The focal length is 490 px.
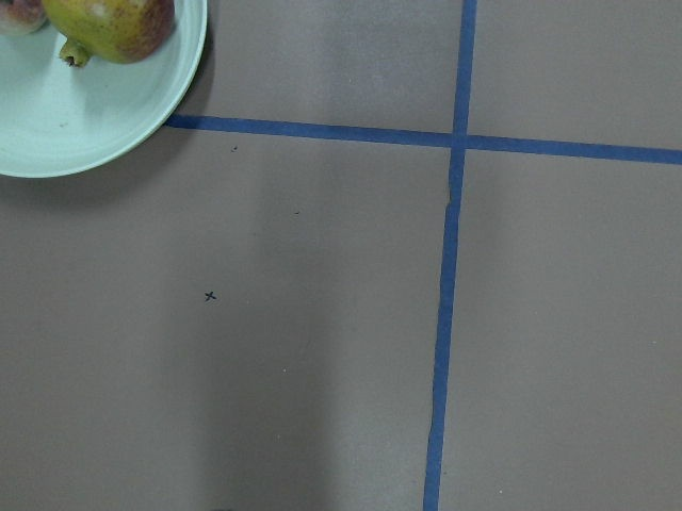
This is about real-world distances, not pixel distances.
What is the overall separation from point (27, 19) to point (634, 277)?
45.4cm

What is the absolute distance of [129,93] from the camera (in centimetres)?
35.7

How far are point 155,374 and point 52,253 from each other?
11.6 cm

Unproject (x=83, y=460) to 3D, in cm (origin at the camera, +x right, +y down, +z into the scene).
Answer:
(-18.5, 14.8, 35.1)

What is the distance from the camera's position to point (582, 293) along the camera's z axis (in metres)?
0.34

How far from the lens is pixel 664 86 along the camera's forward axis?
34.9 centimetres

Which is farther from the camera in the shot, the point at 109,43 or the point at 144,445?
the point at 144,445

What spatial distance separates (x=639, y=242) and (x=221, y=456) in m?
0.33

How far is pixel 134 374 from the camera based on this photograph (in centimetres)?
35.3

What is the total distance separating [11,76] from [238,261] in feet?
0.71

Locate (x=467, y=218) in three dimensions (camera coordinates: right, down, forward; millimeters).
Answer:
(89, -25, 350)

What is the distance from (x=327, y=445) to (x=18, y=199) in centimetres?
28.7

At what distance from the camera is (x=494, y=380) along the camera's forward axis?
13.51 inches

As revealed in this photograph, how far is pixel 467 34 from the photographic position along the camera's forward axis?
1.168 feet

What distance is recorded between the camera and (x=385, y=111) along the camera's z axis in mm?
356

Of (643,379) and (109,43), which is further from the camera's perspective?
(643,379)

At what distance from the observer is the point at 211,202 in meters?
0.36

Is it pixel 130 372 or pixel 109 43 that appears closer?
pixel 109 43

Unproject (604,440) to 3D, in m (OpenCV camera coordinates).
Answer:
(0.181, 0.129, 0.339)

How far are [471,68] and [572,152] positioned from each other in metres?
0.09

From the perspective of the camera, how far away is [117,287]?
356 millimetres
